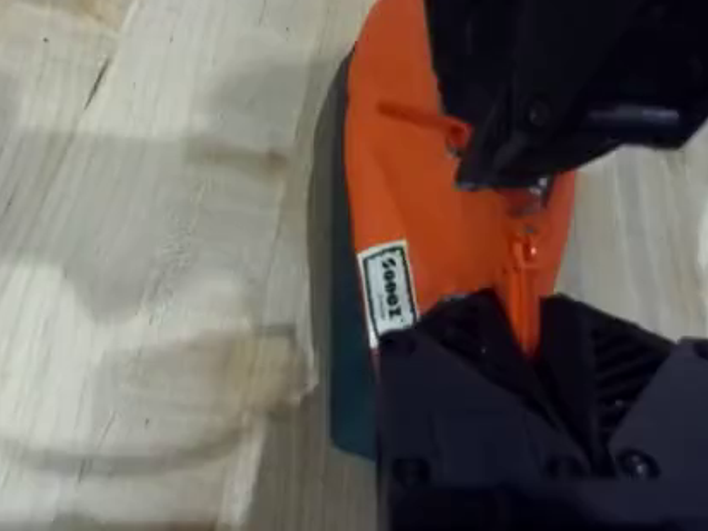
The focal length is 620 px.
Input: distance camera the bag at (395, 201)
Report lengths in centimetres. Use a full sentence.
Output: The z-distance from the camera to the bag at (395, 201) is 21.1 centimeters.
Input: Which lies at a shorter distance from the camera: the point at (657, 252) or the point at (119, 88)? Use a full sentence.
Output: In the comparison between the point at (657, 252) and the point at (119, 88), the closer to the camera is the point at (119, 88).
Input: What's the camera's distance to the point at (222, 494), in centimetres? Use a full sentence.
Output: The image puts the point at (222, 494) at a depth of 22.1 centimeters.
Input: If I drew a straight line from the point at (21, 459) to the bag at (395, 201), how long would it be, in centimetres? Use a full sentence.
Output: The bag at (395, 201) lies at a distance from the point at (21, 459) of about 14.9 centimeters.
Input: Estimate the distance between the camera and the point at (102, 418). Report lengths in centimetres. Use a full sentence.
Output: Looking through the camera, the point at (102, 418) is about 21.9 centimeters away.
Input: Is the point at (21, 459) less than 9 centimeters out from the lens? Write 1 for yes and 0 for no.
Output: 0
